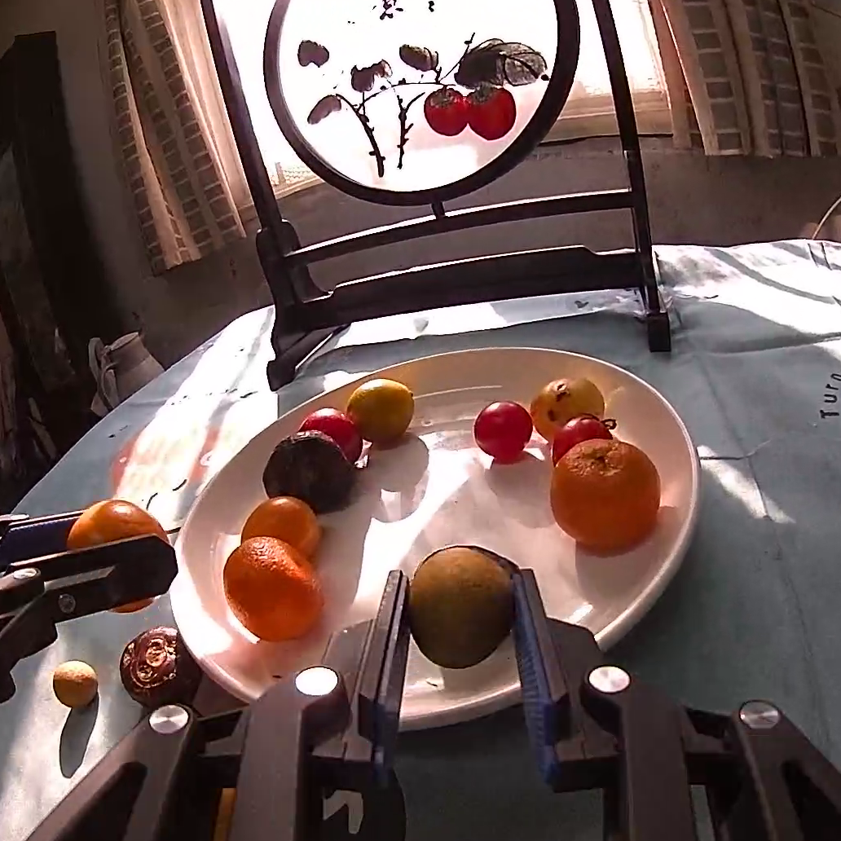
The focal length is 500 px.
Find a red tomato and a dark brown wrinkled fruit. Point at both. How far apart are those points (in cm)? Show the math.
Red tomato: at (504, 425), depth ~ 26.1 cm
Dark brown wrinkled fruit: at (310, 469), depth ~ 24.8 cm
Offset across the image ~ 10.3 cm
Depth offset = 26.1 - 24.8 = 1.3 cm
Total distance = sqrt(offset across the image**2 + depth offset**2) = sqrt(10.3**2 + 1.3**2) = 10.4 cm
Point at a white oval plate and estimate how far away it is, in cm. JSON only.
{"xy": [428, 491], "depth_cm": 26.5}
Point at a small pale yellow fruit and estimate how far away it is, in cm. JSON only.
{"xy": [74, 680], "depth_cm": 18.2}
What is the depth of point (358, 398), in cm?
29.8
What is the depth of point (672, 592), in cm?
18.1
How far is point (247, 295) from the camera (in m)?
1.197
